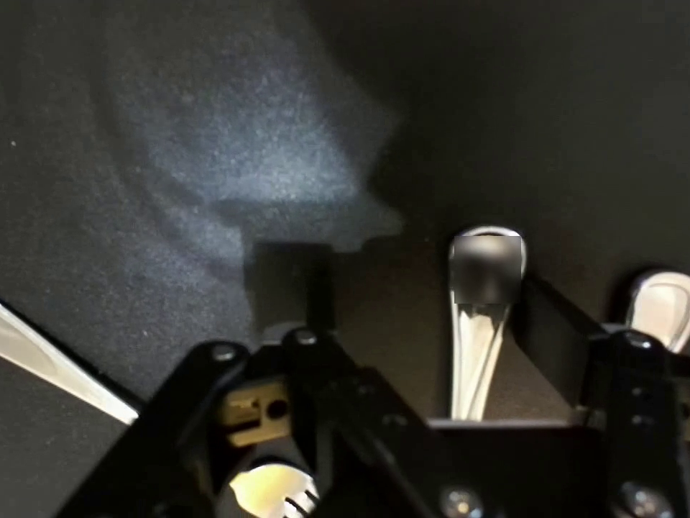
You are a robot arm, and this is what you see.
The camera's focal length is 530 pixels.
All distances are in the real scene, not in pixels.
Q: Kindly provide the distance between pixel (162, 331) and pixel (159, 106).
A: 71 mm.
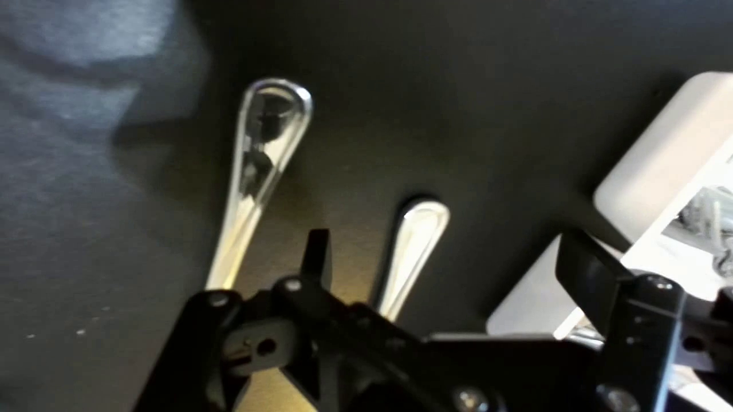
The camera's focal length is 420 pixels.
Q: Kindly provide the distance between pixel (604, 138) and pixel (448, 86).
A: 92 mm.
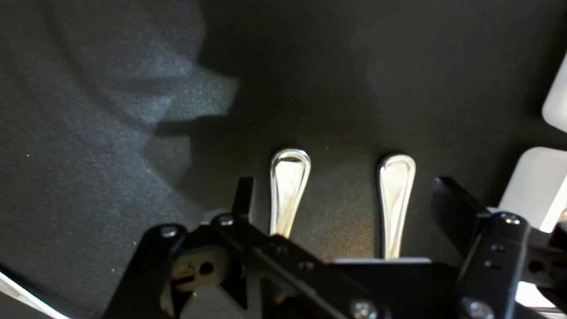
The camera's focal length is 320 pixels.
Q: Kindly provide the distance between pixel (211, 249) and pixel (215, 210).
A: 73 mm.
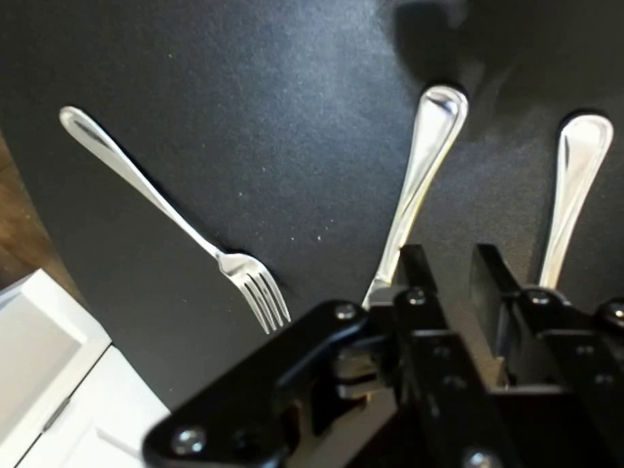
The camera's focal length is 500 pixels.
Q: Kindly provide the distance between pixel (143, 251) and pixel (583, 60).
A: 266 mm.
